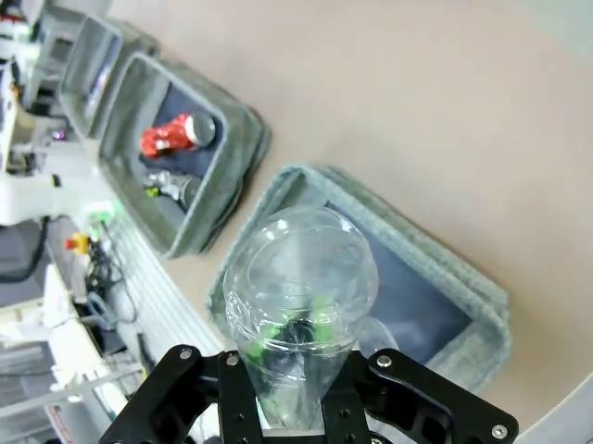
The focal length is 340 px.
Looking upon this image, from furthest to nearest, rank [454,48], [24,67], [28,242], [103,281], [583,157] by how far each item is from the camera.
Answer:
[28,242] → [24,67] → [103,281] → [454,48] → [583,157]

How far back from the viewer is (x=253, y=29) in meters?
0.438

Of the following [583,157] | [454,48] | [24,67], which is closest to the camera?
[583,157]

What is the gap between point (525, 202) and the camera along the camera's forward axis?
282 mm

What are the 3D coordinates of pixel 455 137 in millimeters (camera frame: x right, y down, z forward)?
(166, -95, 316)

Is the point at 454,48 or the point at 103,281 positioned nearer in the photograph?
the point at 454,48

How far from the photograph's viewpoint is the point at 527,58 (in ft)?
0.858

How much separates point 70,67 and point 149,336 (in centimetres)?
75.0

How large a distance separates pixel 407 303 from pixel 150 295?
2.335 ft

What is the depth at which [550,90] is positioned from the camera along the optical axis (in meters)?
0.253

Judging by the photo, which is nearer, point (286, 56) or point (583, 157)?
point (583, 157)

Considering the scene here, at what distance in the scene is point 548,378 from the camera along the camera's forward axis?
26.8cm

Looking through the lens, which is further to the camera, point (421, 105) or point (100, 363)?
point (100, 363)

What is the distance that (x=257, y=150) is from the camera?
432 mm

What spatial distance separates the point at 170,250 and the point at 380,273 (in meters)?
0.271

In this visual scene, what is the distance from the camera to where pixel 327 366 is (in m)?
0.092

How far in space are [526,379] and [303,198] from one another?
1.105ft

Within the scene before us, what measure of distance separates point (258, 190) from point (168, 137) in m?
0.170

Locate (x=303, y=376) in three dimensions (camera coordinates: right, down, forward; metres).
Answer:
(0.003, 0.042, 0.091)

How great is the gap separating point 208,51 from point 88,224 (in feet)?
2.157

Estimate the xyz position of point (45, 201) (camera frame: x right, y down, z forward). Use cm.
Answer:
(-64.5, -7.3, 71.0)

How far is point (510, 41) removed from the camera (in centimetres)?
26.8

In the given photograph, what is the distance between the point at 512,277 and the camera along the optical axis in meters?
0.293
